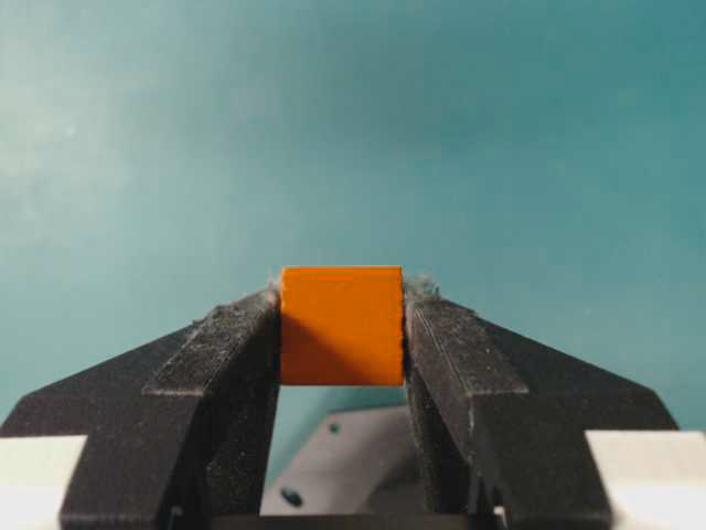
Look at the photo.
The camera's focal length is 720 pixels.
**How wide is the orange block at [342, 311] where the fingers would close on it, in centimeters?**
2.4 cm

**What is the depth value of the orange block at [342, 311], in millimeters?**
141 mm

